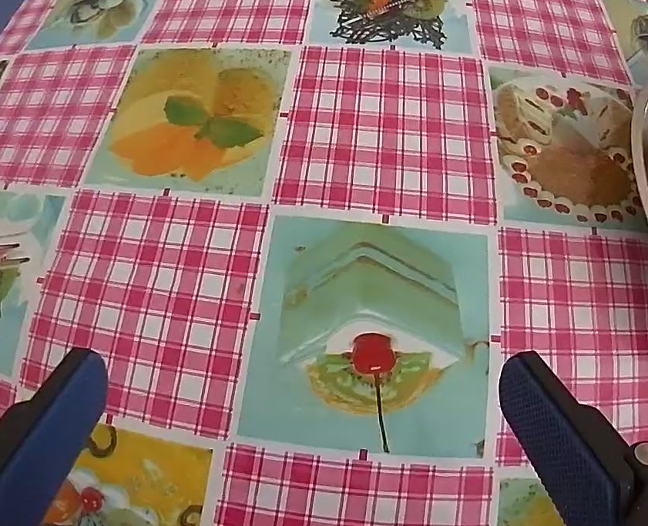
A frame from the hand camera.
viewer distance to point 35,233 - 24.4 cm.
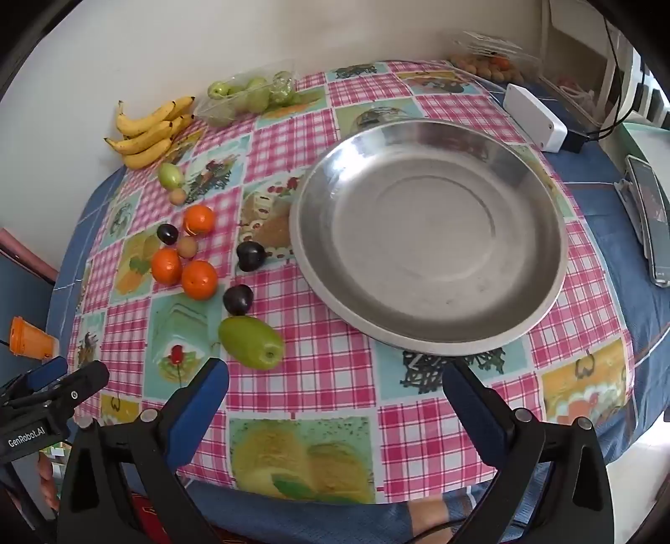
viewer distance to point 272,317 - 20.3 cm.
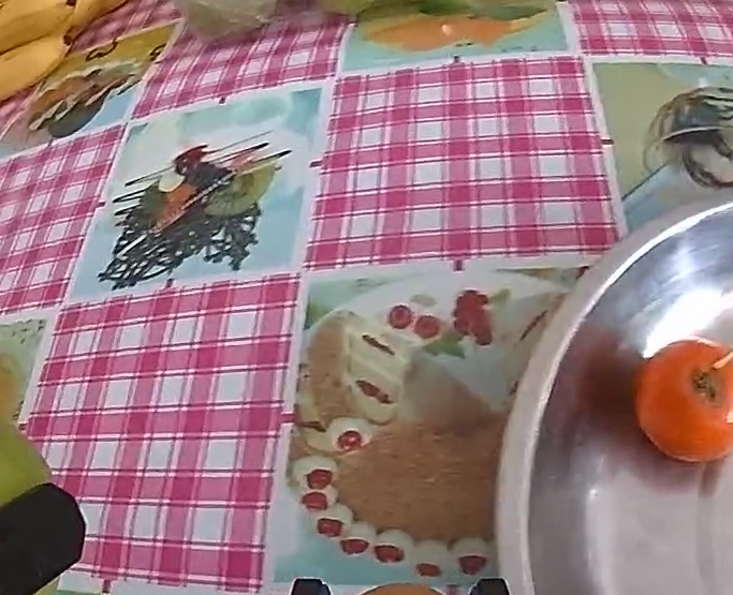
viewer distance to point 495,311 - 22.6 cm.
